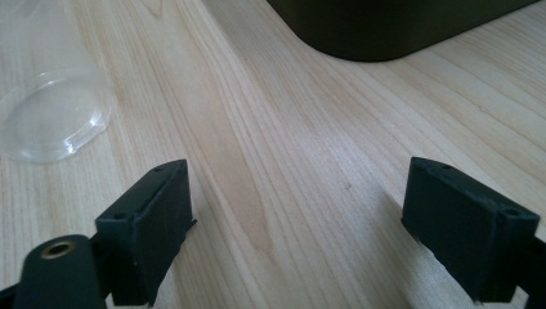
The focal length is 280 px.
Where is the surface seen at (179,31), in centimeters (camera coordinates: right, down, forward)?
(-5.0, -6.7, 15.1)

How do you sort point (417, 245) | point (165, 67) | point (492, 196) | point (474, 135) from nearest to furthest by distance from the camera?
1. point (492, 196)
2. point (417, 245)
3. point (474, 135)
4. point (165, 67)

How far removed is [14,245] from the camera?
97 millimetres

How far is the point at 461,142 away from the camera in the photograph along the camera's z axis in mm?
115

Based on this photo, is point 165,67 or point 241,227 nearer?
point 241,227

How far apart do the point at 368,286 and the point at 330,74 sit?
93 millimetres

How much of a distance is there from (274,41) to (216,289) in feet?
0.39

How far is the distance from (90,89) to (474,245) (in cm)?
15.7

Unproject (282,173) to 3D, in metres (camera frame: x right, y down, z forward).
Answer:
(0.004, 0.007, 0.109)

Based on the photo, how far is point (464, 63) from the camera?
0.451 feet

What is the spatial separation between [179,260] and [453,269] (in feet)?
0.27

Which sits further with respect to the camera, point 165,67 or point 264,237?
point 165,67

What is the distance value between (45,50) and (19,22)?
33 millimetres

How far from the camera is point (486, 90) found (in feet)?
0.42

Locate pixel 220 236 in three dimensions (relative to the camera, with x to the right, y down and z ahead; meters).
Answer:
(-0.018, 0.029, 0.098)

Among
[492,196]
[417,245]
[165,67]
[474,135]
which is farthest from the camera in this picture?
[165,67]

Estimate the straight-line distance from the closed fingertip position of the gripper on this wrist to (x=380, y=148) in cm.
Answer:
3.6

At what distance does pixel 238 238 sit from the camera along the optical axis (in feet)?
0.32

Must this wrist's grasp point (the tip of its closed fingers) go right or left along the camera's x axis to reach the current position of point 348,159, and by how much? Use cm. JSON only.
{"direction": "right", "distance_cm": 2.1}

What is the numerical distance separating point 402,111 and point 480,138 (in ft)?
0.11

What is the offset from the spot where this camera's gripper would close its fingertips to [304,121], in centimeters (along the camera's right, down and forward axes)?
(0.5, -2.1, 0.9)

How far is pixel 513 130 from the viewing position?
11.8 centimetres

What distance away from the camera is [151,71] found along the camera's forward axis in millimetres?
137

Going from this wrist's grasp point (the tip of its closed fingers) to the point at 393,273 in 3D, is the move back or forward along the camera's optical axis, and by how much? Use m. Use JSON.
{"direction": "back", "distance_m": 0.021}

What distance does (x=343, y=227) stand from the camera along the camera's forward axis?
0.324 feet

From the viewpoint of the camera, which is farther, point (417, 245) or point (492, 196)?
point (417, 245)

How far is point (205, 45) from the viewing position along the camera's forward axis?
145 millimetres
